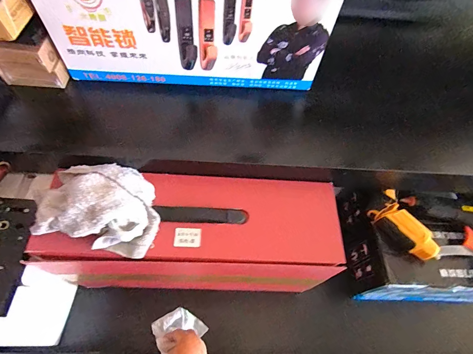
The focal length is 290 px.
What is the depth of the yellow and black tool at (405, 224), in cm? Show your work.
Edges: (383, 192), (439, 256)
Physical size across the line of sight ≈ 16.3 cm
Size in pixels = √((439 - 383)² + (256 - 192)²) = 85 px
Distance = focal length × physical size / size in pixels = 290 × 16.3 / 85 = 55.6 cm
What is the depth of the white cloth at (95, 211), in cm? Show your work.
Edges: (37, 200), (158, 229)
Physical size across the line of sight ≈ 19.0 cm
Size in pixels = √((158 - 37)² + (229 - 200)²) = 124 px
Distance = focal length × physical size / size in pixels = 290 × 19.0 / 124 = 44.4 cm
